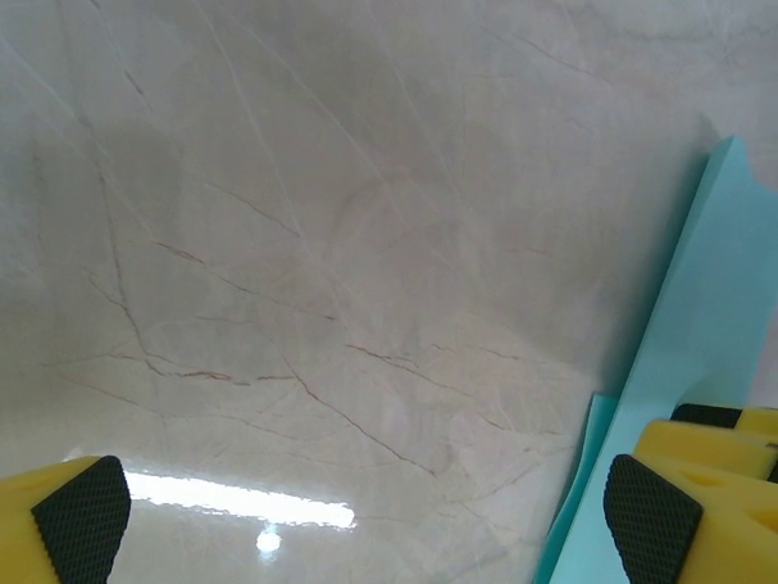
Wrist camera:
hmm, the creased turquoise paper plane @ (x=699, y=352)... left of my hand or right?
right
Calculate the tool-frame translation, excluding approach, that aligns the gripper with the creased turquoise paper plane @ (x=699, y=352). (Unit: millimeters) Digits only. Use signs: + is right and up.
(140, -41)
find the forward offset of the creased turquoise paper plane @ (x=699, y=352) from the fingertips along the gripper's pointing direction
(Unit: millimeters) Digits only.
106
